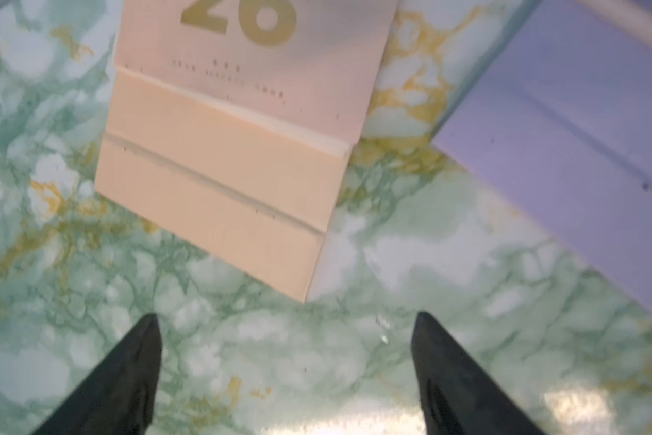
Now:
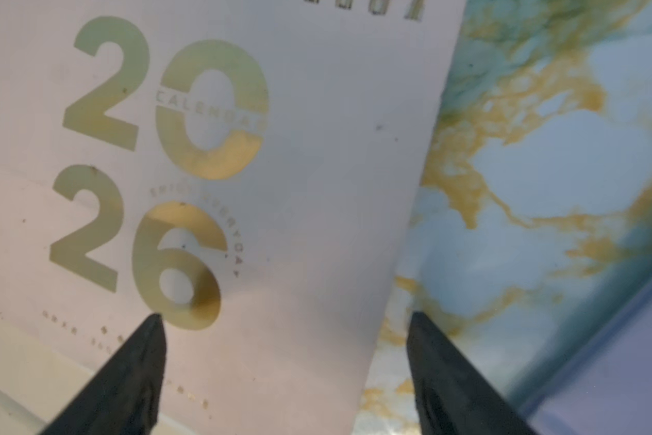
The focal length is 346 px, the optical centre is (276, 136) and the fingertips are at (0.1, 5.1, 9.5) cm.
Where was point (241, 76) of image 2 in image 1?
out of view
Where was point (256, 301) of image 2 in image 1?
[319, 15]
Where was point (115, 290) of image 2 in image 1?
[225, 32]
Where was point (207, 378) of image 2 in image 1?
[283, 76]
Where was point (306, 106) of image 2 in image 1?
out of view
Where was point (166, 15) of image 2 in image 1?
out of view
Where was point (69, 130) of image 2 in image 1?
out of view
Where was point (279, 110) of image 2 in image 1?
out of view
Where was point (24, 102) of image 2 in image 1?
out of view
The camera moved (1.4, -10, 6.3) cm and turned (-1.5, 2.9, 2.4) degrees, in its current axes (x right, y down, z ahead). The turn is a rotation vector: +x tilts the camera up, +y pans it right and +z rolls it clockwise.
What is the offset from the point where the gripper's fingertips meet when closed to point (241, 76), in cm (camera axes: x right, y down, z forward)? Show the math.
Match in image 1: out of view, so can't triangulate
Depth ≈ 9.7 cm
Right of the camera = (x - centre x) × depth / focal length = (241 - 276) × 9.7 / 346 = -1.0 cm
Down from the camera = (y - centre y) × depth / focal length = (76 - 136) × 9.7 / 346 = -1.7 cm
From the fingertips = (right, down, depth) - fingertips = (-1.0, -1.7, 9.7) - (0.1, 5.1, 9.5) = (-1.1, -6.8, 0.2) cm
Would the fingertips close on that exact spot? no
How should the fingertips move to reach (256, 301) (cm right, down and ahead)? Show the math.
Match in image 1: (319, 15)
Lens distortion: small, but non-square pixels can throw off triangulation
Depth ≈ 10.2 cm
Right of the camera ≈ -0.6 cm
Down from the camera ≈ 4.5 cm
From the fingertips = (right, down, depth) - fingertips = (-0.6, 4.5, 10.2) - (0.1, 5.1, 9.5) = (-0.7, -0.6, 0.7) cm
Would the fingertips close on that exact spot? maybe
